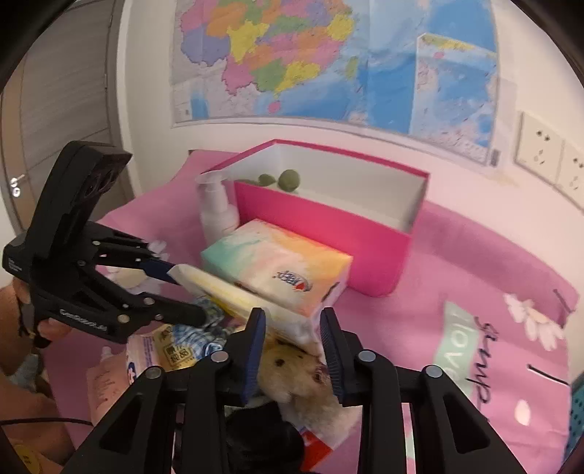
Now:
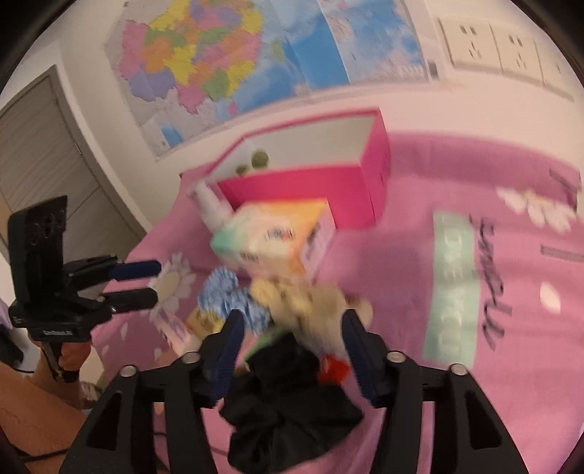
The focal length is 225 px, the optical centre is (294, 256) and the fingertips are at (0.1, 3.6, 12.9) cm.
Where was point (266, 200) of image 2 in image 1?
[281, 226]
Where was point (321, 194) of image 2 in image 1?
[348, 248]
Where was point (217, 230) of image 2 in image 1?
[214, 238]
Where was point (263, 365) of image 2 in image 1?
[237, 434]
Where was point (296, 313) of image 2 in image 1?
[292, 390]
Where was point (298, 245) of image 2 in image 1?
[312, 302]
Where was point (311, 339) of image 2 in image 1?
[299, 418]
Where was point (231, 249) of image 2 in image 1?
[227, 270]
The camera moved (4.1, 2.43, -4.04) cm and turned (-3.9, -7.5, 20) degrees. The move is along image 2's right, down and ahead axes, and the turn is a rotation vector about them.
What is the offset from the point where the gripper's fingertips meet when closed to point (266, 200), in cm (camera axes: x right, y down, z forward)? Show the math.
Match in image 1: (281, 226)
Lens distortion: small
Corrected for the turn = (281, 226) rotated by (3.9, 7.5, -20) degrees = (298, 212)
Disparity in x = 298 - 266 = 32 px
Pixels from centre = 298 - 294 = 4 px
Depth = (focal length * move right - pixels from centre * move ahead) / disparity = (225 * 4.1 - 4 * (-4.04)) / 32 = (922.5 - (-16.16)) / 32 = 938.66 / 32 = 29.3 cm
Right of the camera ≈ -3.8 cm
Down from the camera ≈ -7.4 cm
From the fingertips = (right, down, depth) - fingertips = (-3.8, -7.4, 29.3) - (0.1, 3.6, 12.9) = (-3.9, -11.0, 16.4) cm
Would closing now pinch that exact spot? no
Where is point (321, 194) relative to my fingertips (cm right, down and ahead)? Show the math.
Match in image 1: (348, 248)
Lens distortion: small
Corrected for the turn = (348, 248) rotated by (3.9, 7.5, -20) degrees = (371, 208)
Disparity in x = 371 - 321 = 50 px
Pixels from centre = 371 - 294 = 77 px
Depth = (focal length * move right - pixels from centre * move ahead) / disparity = (225 * 4.1 - 77 * (-4.04)) / 50 = (922.5 - (-311.08)) / 50 = 1233.58 / 50 = 24.7 cm
Right of the camera = (x - centre x) * depth / focal length = (321 - 294) * 24.7 / 225 = 3.0 cm
Down from the camera = (y - centre y) * depth / focal length = (194 - 256) * 24.7 / 225 = -6.8 cm
From the fingertips = (right, down, depth) - fingertips = (3.0, -6.8, 24.7) - (0.1, 3.6, 12.9) = (2.9, -10.4, 11.8) cm
Would closing now pinch that exact spot? no
